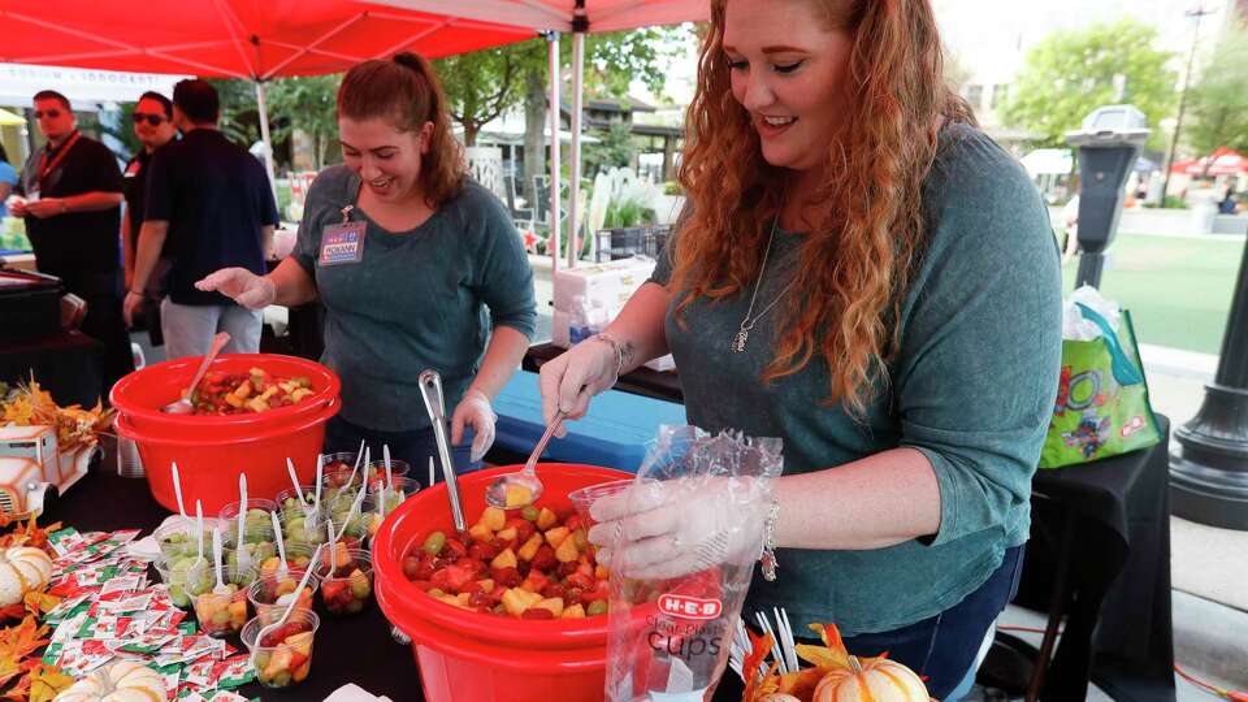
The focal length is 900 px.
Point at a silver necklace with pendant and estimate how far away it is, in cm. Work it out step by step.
Pixel: (758, 284)
Edge pixels: (740, 352), (779, 213)
Size in the image = sqrt((779 - 740)**2 + (352 - 213)**2) = 144 px
Real size ~ 19.9 cm
Distance = focal length * real size / size in the image = 900 * 19.9 / 144 = 124.4 cm
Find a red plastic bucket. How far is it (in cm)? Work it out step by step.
Pixel: (180, 375)
Edge pixels: (112, 401), (341, 388)
Size in the image = sqrt((341 - 112)**2 + (401 - 388)**2) = 229 px
Real size ~ 43.4 cm
Distance = focal length * real size / size in the image = 900 * 43.4 / 229 = 170.6 cm
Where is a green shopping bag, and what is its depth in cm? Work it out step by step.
Pixel: (1100, 398)
Edge pixels: (1086, 462), (1123, 311)
Size in the image = sqrt((1123 - 1086)**2 + (462 - 311)**2) = 155 px
Real size ~ 37.2 cm
Distance = focal length * real size / size in the image = 900 * 37.2 / 155 = 216.0 cm
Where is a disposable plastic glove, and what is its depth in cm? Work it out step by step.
Pixel: (679, 527)
Edge pixels: (589, 536), (765, 516)
Size in the image = sqrt((765 - 589)**2 + (536 - 516)**2) = 177 px
Real size ~ 17.7 cm
Distance = focal length * real size / size in the image = 900 * 17.7 / 177 = 90.0 cm
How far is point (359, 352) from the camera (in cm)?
204.2
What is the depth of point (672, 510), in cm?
89.8
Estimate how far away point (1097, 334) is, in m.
2.115
